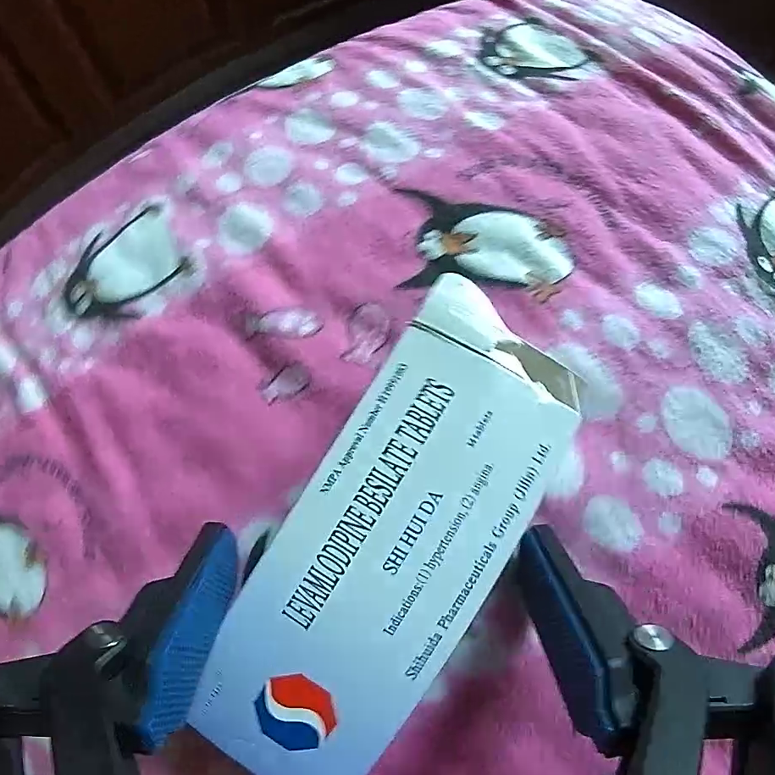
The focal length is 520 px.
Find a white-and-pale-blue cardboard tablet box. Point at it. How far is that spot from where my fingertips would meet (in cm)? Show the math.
Where the fingertips would meet: at (376, 546), depth ≈ 13.1 cm
White-and-pale-blue cardboard tablet box: at (385, 534), depth ≈ 10.6 cm
Ahead = object depth - fingertip depth = 10.6 - 13.1 = -2.5 cm
Right of the fingertips ≈ 0.2 cm
Down from the fingertips ≈ -0.9 cm
Straight-line distance = √(ahead² + right² + down²) = √((-2.5)² + 0.2² + (-0.9)²) = 2.7 cm
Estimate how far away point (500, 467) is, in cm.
10.9
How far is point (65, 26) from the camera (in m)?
0.641
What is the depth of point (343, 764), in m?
0.093
